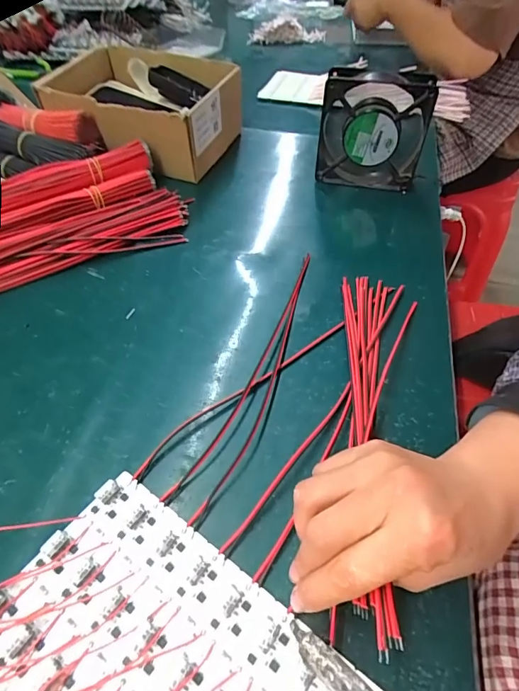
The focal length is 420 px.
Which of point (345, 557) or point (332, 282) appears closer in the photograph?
point (345, 557)

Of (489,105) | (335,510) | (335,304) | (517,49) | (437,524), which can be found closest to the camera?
(437,524)

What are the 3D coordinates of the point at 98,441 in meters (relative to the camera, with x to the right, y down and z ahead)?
(-0.117, 0.069, 0.301)

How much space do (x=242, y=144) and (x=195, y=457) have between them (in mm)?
484

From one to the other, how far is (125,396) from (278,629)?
190mm

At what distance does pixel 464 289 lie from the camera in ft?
4.273

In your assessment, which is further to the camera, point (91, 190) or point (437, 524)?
point (91, 190)

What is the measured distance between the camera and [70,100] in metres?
0.504

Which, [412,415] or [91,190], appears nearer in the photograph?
[412,415]

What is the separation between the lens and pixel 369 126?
1.541ft

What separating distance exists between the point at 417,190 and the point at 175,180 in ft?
1.003

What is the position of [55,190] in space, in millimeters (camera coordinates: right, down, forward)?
(-223, -169, 456)

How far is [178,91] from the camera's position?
0.564m

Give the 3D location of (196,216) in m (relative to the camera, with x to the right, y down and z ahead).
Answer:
(-0.073, -0.150, 0.482)

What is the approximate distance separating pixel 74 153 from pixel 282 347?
358 millimetres

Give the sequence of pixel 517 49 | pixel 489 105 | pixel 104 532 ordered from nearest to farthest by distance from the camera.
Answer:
pixel 104 532 → pixel 517 49 → pixel 489 105

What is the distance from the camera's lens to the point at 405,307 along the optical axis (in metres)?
0.389

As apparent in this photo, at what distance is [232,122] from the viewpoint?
573mm

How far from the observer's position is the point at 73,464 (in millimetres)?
289

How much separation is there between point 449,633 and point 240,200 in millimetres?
453

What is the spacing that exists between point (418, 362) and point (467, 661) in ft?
0.657

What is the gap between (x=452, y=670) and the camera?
215 mm

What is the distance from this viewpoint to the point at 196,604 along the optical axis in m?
0.234
